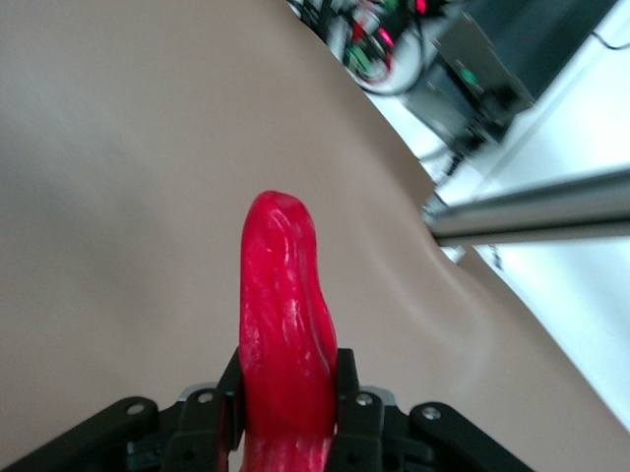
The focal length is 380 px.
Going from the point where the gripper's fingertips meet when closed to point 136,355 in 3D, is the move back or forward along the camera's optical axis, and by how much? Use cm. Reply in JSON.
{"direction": "forward", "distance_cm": 17.9}

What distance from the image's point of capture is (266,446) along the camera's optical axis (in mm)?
130

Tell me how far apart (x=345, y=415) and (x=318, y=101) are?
36.8 centimetres

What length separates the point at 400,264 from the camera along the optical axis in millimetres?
438

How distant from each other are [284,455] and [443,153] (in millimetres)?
411

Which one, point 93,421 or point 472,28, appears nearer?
point 93,421

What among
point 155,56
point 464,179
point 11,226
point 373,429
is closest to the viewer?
point 373,429

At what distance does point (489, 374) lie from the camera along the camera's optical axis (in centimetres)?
47.1

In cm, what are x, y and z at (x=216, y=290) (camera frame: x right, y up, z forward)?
(-9.9, -4.9, 37.0)

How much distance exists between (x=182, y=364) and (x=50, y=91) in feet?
0.89

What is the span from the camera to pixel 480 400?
0.47 meters

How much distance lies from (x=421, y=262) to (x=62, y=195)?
0.37 m

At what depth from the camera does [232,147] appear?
1.258ft

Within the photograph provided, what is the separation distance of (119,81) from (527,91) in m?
0.41

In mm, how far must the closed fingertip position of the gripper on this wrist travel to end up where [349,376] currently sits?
39

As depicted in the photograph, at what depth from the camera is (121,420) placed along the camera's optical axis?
0.10 meters

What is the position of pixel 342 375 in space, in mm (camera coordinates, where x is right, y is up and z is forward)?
(9, -48, 136)

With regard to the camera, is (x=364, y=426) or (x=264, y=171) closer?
(x=364, y=426)

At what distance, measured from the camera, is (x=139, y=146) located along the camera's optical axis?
35.5cm

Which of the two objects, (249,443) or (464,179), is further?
(464,179)

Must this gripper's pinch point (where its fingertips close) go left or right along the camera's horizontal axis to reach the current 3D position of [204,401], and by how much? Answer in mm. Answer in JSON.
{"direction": "left", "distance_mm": 24}

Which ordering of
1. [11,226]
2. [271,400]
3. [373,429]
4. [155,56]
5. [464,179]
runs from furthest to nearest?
[464,179]
[155,56]
[11,226]
[271,400]
[373,429]

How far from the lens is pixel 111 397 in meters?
0.34

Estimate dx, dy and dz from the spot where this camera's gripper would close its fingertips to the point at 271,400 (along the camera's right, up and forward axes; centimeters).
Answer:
(-0.6, 0.7, -3.4)

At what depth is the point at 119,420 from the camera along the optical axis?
105 mm

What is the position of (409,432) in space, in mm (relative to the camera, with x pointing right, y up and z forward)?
(26, -55, 109)

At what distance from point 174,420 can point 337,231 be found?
0.31m
